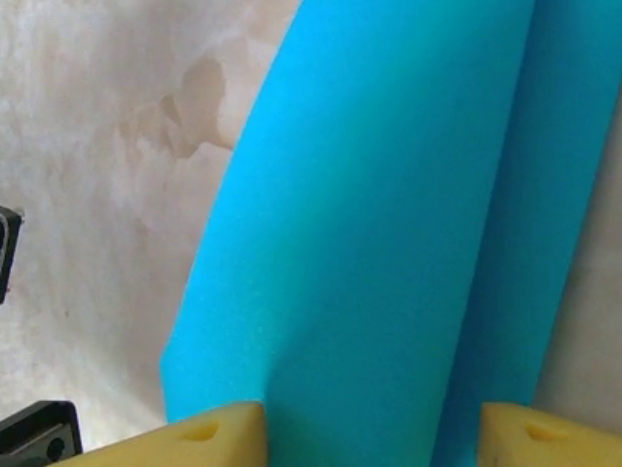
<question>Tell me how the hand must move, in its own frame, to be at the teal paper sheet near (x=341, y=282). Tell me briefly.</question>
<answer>0.5 cm left, 2.3 cm up and 0.7 cm forward in the hand's frame.</answer>
